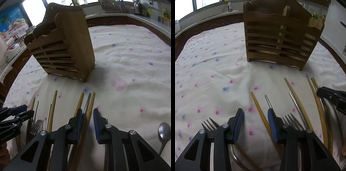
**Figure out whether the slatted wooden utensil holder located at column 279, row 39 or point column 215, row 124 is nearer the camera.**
Point column 215, row 124.

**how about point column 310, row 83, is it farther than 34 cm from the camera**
No.

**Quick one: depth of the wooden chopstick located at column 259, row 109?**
12.6 cm.

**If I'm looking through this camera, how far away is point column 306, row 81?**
16.9 cm.

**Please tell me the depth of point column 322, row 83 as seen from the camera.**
17.3 cm.

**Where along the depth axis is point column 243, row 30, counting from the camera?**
30.2 cm.

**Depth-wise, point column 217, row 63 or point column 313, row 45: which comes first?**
Point column 313, row 45.

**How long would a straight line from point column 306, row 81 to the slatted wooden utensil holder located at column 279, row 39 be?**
11.1 cm.

